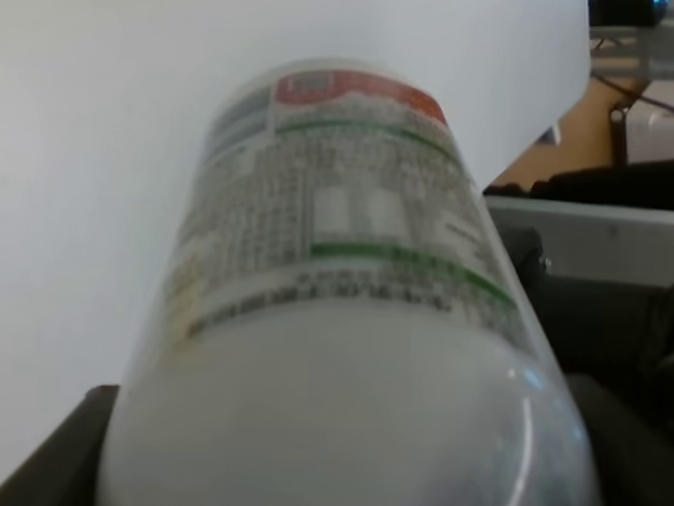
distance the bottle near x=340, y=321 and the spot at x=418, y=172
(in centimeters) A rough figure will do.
4
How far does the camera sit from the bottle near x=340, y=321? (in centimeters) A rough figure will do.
9
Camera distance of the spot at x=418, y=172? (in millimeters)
122
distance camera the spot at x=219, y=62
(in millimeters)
421
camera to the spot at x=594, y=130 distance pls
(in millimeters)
2627
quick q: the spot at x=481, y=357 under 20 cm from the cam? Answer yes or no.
Yes.
